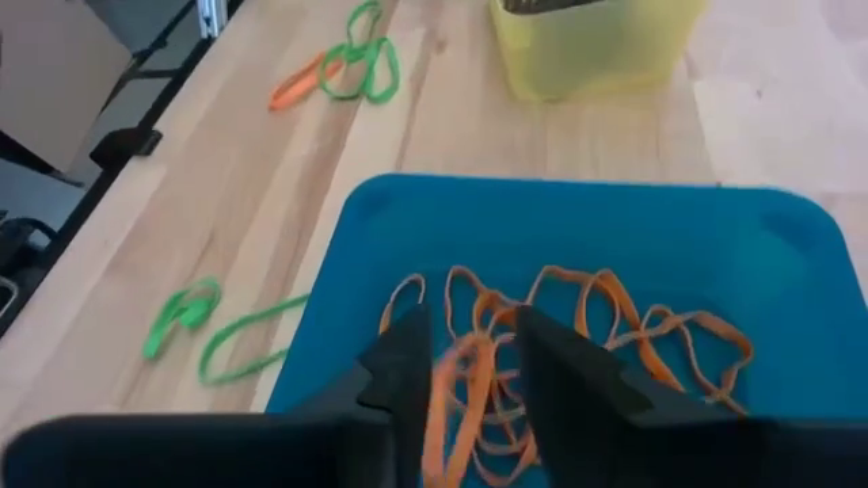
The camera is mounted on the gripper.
Question for the scene: gripper goes 30 cm ahead in its facing direction — is the yellow basket at (604, 46) still beyond it?
=> Nope
Where does the yellow basket at (604, 46) sit laterally compared with the fingertips? Use a full sentence.
=> The lateral shift required before the jaws line up with the yellow basket at (604, 46) is 9.2 cm to the right.
Does reaching the blue plastic basket at (730, 251) mean moving the hand left or right? Use a full sentence.
=> Measured against the claw, the blue plastic basket at (730, 251) lies right.
How far should the end effector advance along its axis to be level with the blue plastic basket at (730, 251)? Use a full sentence.
=> The fingertips would draw even with the blue plastic basket at (730, 251) after a forward move of 6.5 cm.
